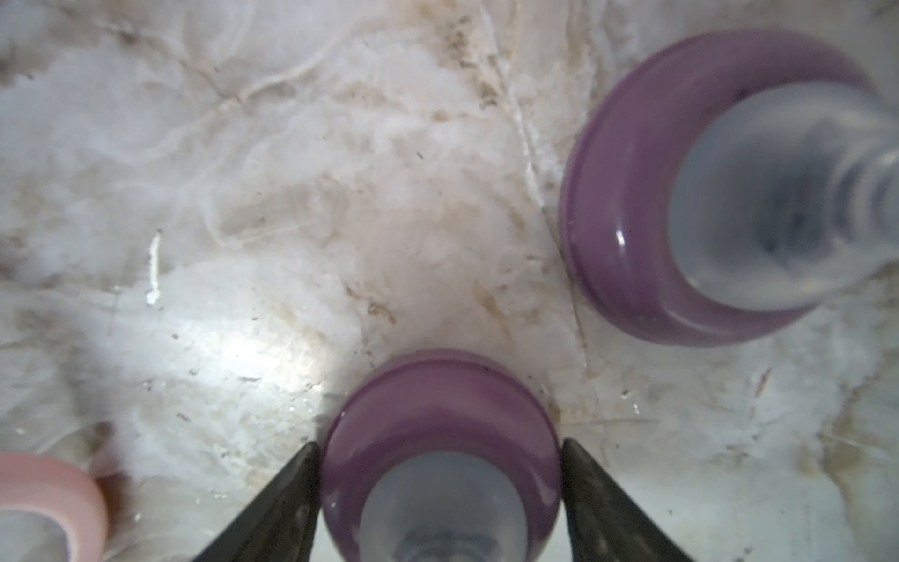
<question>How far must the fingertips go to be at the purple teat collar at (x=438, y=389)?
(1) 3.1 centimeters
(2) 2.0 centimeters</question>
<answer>1</answer>
